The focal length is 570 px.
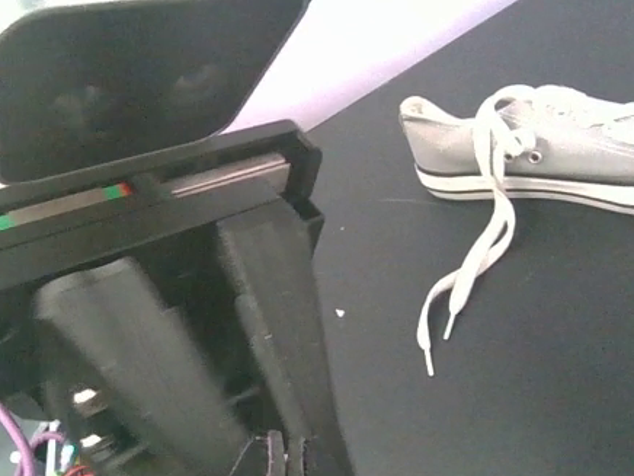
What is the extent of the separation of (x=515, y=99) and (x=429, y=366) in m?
0.185

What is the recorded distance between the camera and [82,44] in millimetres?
65

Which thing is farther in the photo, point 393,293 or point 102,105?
point 393,293

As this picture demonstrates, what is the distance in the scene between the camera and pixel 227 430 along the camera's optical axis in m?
0.100

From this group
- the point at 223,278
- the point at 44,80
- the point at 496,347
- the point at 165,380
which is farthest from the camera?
the point at 496,347

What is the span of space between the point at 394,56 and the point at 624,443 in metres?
0.474

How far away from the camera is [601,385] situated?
0.310 metres

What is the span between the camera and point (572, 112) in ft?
1.228

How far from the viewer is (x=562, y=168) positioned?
0.378 metres

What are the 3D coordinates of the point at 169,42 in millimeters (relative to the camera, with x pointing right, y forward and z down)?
(-19, 74, -25)

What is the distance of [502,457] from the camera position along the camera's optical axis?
30.4cm

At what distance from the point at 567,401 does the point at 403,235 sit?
17.9cm

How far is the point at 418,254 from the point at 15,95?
0.381m

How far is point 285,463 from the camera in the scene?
8.5cm

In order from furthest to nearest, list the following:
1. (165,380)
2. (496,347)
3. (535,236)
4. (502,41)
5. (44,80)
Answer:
1. (502,41)
2. (535,236)
3. (496,347)
4. (165,380)
5. (44,80)

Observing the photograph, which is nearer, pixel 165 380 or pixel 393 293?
pixel 165 380

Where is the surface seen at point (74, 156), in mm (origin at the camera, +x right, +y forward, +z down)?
(-39, 90, -13)

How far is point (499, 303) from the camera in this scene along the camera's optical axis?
0.372 m

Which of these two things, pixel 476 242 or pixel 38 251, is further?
pixel 476 242

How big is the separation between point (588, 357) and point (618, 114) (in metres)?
0.147

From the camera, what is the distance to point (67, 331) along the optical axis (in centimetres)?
9.6

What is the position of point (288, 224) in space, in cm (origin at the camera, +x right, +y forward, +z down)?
(-0.6, 12.4, -0.3)
